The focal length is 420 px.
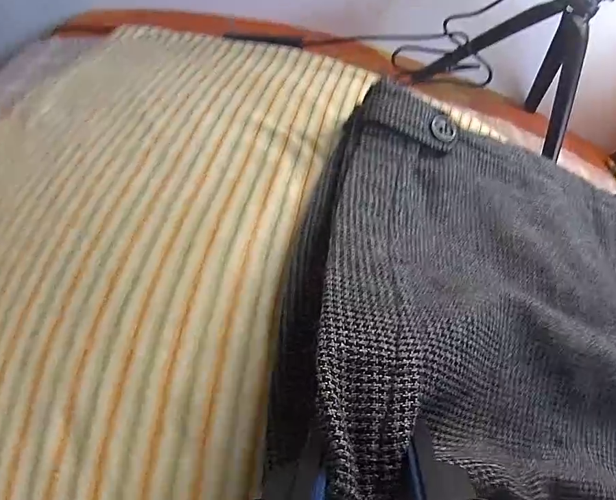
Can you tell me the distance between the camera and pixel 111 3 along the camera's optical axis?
0.37m

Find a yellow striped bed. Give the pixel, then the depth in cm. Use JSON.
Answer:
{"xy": [55, 306], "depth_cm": 15.7}

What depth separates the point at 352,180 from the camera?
0.650 ft

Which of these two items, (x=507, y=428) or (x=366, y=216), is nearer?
(x=507, y=428)

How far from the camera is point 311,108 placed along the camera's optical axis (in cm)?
28.0

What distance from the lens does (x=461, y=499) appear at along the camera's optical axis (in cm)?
7.0

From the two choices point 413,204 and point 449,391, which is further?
point 413,204

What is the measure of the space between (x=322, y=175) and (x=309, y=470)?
0.17 metres

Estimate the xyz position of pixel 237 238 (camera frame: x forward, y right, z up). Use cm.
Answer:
(19.8, -3.3, 0.6)

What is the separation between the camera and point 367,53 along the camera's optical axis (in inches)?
14.64

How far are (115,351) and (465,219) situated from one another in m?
0.17

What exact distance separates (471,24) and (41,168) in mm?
397

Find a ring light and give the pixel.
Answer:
(566, 53)

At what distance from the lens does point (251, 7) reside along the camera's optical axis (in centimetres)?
38.2

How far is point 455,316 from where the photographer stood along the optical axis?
0.460 ft

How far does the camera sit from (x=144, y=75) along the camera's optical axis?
0.896ft

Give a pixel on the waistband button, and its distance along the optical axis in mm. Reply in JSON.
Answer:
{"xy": [441, 128], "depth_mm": 245}

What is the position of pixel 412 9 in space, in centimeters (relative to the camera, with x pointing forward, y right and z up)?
(37.0, 9.4, 24.9)

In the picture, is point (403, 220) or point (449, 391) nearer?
point (449, 391)

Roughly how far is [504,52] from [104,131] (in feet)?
1.28
